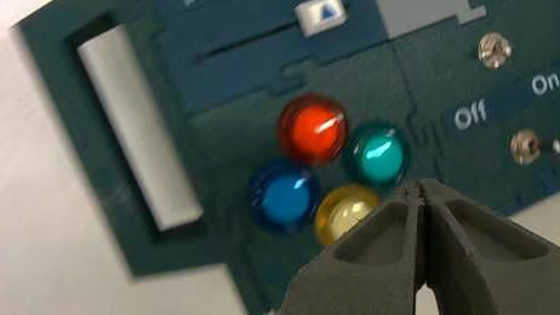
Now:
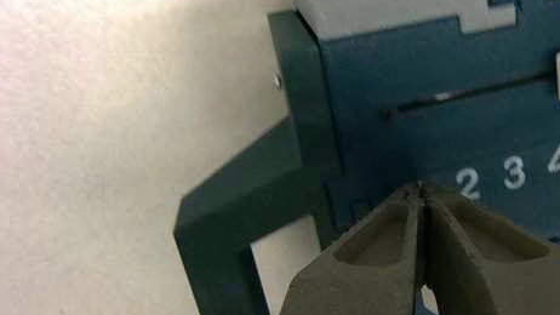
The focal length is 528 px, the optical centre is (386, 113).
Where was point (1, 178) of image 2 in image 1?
out of view
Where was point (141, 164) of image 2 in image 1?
[33, 77]
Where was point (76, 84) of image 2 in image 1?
out of view
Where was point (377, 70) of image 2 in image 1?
out of view
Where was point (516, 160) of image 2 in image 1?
out of view
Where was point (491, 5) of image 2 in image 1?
out of view
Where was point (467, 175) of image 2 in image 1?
out of view
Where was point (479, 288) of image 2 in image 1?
on the gripper
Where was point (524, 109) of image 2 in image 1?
out of view
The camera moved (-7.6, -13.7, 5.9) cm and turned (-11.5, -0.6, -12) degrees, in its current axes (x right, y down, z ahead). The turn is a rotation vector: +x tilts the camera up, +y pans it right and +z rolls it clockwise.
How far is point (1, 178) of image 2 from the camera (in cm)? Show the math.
Match in image 1: out of view, so can't triangulate
Depth by eye: about 20.5 cm
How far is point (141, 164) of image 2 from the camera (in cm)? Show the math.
Match in image 1: (33, 77)
Lens distortion: small
Without the rotation = (33, 77) rotated by (11.5, 0.6, 12) degrees = (51, -108)
Disparity in y = -108 - 164 = -272 px
Pixels from centre = -108 - 113 = -221 px
Depth = (focal length * move down - pixels from centre * move ahead) / disparity = (528 * (-13.7) - (-221) * 5.9) / (-272) = (-7233.6 - (-1303.9)) / (-272) = -5929.7 / (-272) = 21.8 cm
